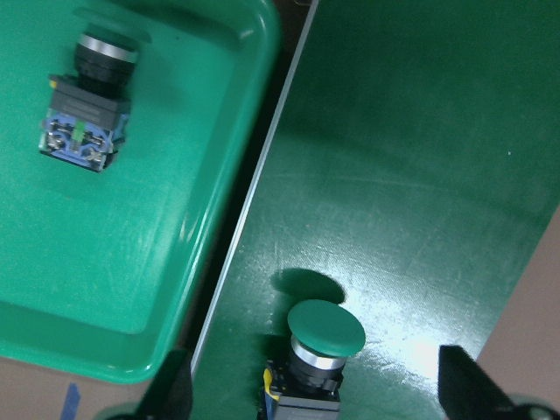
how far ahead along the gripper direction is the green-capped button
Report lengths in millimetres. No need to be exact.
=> 40mm.
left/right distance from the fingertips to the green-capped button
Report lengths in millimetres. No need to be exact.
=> 9mm to the right.
